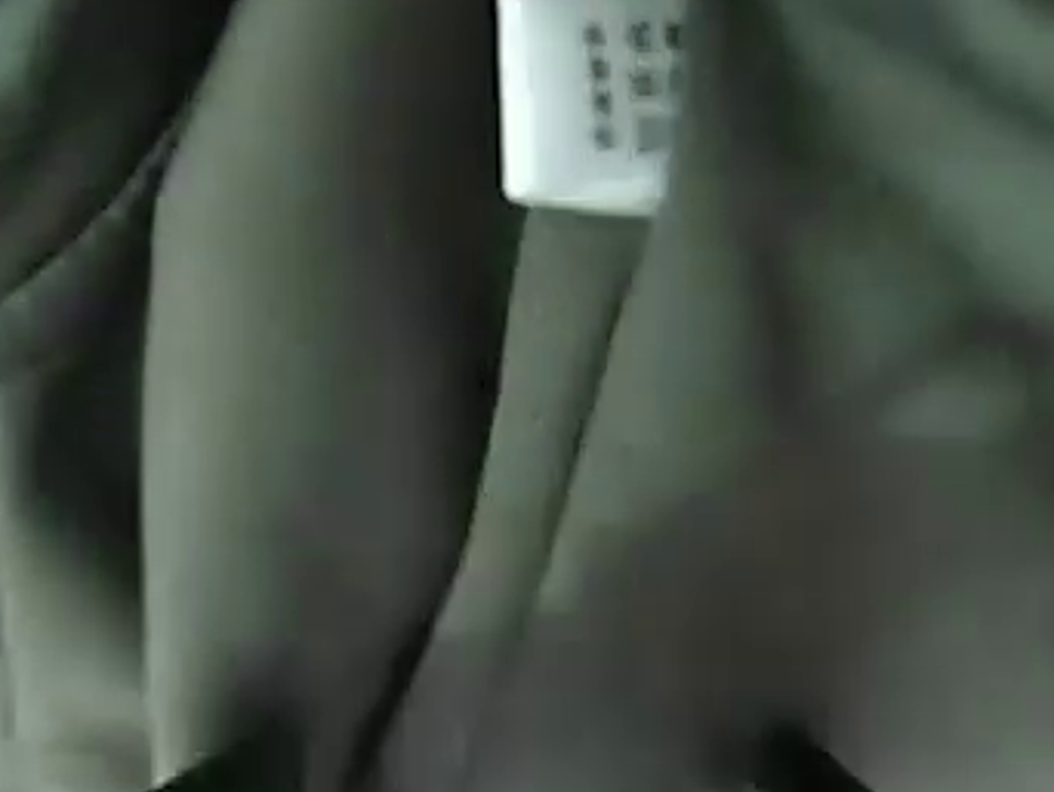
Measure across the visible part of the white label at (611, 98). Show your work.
Physical size ≈ 1.6 cm
Edges: (500, 98), (682, 98)
Size in pixels = 682 − 500 = 182 px
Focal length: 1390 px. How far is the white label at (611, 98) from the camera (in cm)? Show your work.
Distance from the camera = focal length × physical size / size in pixels = 1390 × 1.6 / 182 = 12.2 cm
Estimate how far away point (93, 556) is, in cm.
13.8
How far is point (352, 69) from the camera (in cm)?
11.5
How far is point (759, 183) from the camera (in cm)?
12.5
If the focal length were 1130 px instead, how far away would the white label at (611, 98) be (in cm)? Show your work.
Distance from the camera = focal length × physical size / size in pixels = 1130 × 1.6 / 182 = 9.9 cm
